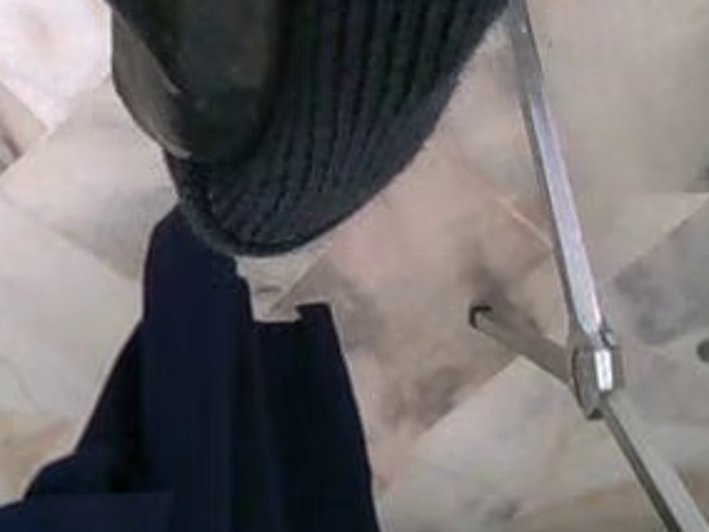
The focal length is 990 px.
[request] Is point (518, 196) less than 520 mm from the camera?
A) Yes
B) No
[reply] B
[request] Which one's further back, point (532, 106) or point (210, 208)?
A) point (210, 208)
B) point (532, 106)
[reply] B
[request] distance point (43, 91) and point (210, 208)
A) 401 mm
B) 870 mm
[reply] B
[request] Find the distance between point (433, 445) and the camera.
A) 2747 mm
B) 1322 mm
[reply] B
